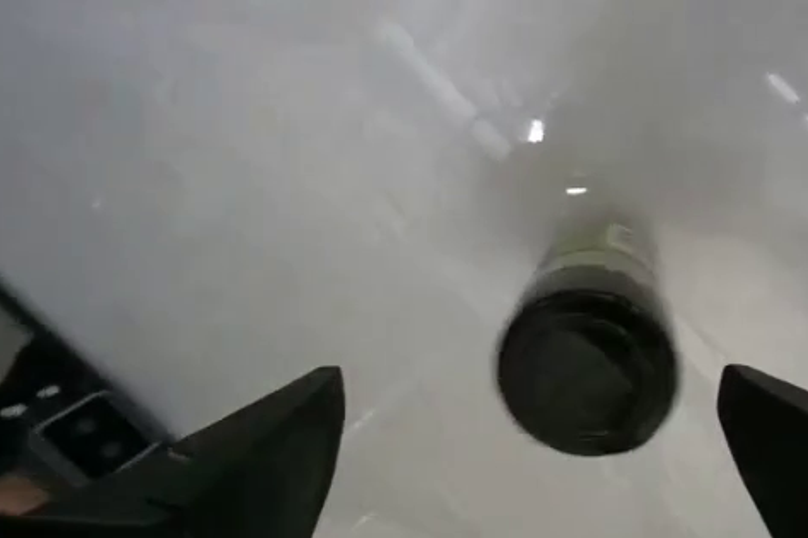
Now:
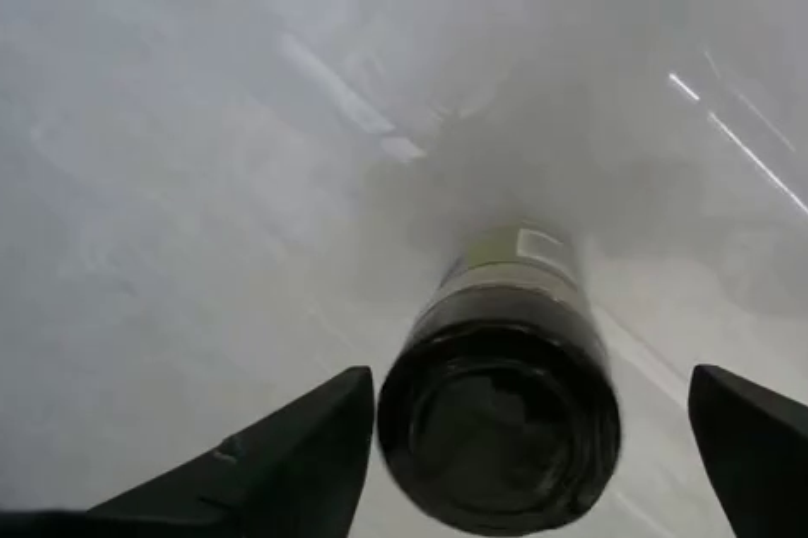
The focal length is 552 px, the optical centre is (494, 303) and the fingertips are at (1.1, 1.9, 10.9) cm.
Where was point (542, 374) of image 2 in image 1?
[624, 335]
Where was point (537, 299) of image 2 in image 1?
[622, 279]
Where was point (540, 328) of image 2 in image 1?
[625, 298]
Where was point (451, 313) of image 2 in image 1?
[554, 283]
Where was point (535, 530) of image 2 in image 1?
[605, 453]
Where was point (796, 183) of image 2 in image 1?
out of view
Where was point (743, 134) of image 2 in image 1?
out of view
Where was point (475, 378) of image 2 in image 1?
[572, 333]
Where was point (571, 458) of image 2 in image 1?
[636, 398]
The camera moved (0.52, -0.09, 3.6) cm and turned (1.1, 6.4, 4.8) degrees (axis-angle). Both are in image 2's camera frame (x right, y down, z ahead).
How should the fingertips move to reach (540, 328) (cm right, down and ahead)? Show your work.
In image 1: (625, 298)
Lens distortion: too large to triangulate
Depth ≈ 9.4 cm
Right of the camera = (x - centre x) · depth / focal length = (540 - 494) · 9.4 / 552 = 0.8 cm
Down from the camera = (y - centre y) · depth / focal length = (328 - 303) · 9.4 / 552 = 0.4 cm
Offset = (right, down, depth) - fingertips = (0.8, 0.4, 9.4) - (1.1, 1.9, 10.9) = (-0.3, -1.5, -1.5) cm
Between the fingers? no
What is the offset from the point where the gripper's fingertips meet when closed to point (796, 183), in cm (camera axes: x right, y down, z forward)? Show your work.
In image 1: out of view, so can't triangulate
Depth ≈ 18.1 cm
Right of the camera = (x - centre x) · depth / focal length = (796 - 494) · 18.1 / 552 = 9.9 cm
Down from the camera = (y - centre y) · depth / focal length = (183 - 303) · 18.1 / 552 = -3.9 cm
Offset = (right, down, depth) - fingertips = (9.9, -3.9, 18.1) - (1.1, 1.9, 10.9) = (8.8, -5.8, 7.2) cm
Between the fingers? no
